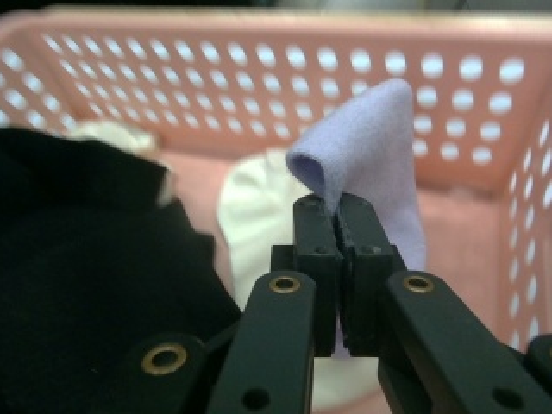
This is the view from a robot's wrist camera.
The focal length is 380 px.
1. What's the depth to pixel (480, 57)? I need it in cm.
About 14.0cm.
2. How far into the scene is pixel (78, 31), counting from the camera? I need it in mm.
Roughly 209mm from the viewpoint.
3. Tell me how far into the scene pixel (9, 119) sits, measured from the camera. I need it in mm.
The depth is 225mm.
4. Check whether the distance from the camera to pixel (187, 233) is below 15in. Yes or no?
yes
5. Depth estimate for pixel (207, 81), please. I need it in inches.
That's 7.9in.
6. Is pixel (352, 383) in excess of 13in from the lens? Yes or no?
no
